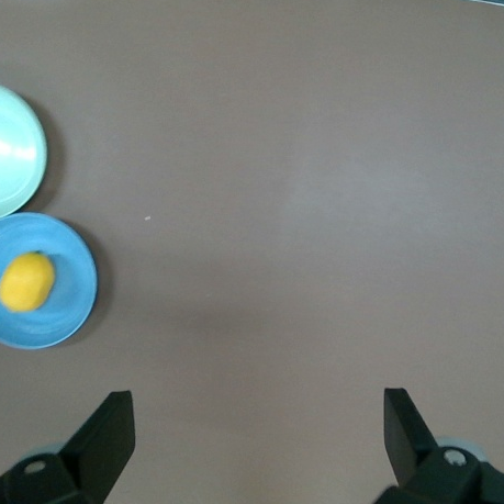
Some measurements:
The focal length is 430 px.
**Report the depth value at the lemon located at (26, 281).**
I'd estimate 581 millimeters.

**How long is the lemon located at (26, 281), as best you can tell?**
89 millimeters.

